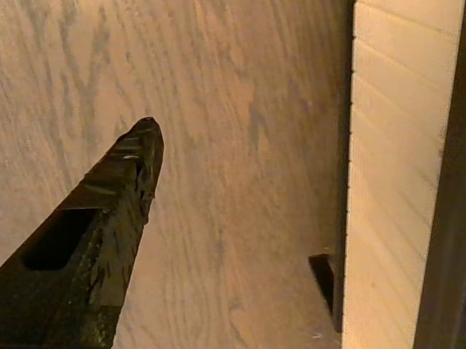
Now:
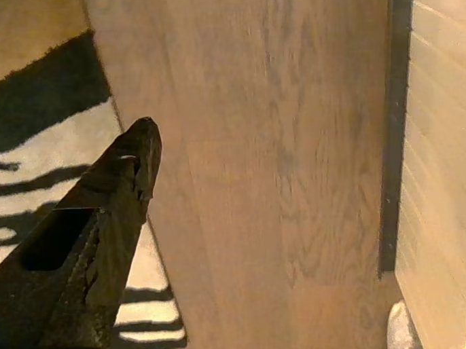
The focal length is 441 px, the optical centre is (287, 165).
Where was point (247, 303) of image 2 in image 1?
out of view
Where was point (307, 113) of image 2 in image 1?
[141, 246]
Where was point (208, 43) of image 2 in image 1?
out of view
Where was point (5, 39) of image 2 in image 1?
out of view
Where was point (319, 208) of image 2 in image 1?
out of view
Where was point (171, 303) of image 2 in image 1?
out of view
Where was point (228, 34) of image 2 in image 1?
out of view
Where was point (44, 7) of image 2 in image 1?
out of view
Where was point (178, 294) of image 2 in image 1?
out of view
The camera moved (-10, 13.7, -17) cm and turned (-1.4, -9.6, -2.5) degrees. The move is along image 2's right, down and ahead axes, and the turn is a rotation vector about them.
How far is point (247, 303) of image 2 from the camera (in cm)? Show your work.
In image 1: out of view, so can't triangulate
Depth ≈ 78.4 cm
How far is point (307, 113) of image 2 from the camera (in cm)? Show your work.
In image 1: (141, 246)
Lens distortion: small
With the camera's turn undone = (141, 246) rotated by (1.4, 9.6, 2.5) degrees = (217, 227)
Disparity in y = 227 − 113 = 114 px
Pixels from centre = 227 − 165 = 62 px
Depth = (focal length × move down − pixels from centre × move ahead) ÷ disparity = (441 × 13.7 − 62 × (-17)) ÷ 114 = (6041.7 − (-1054)) ÷ 114 = 7095.7 ÷ 114 = 62.2 cm
